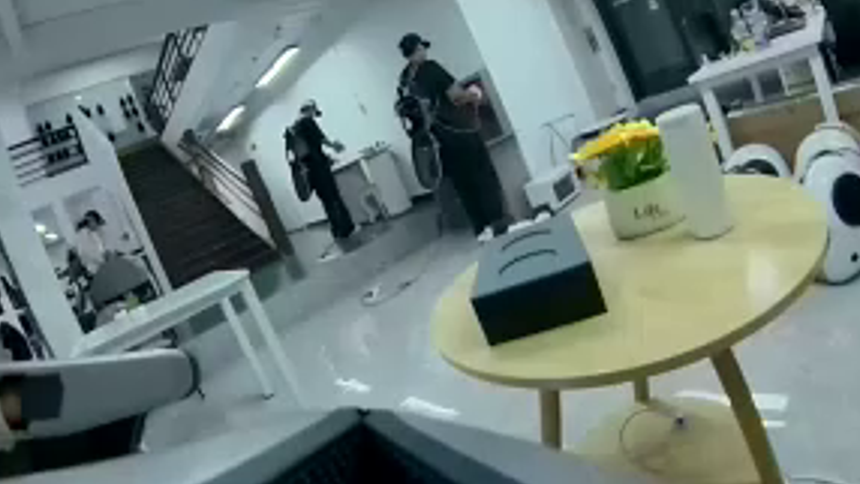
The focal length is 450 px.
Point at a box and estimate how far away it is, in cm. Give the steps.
Location: (536, 290)
Endpoints: (472, 298), (589, 259)
Size in the image = sqrt((589 - 472)^2 + (298 - 259)^2) = 123 px
True size: about 14.4 cm
Depth = focal length * true size / size in the image = 450 * 14.4 / 123 = 52.7 cm
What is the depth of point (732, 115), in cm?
176.2
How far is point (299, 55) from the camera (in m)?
4.994
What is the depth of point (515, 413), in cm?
141.7
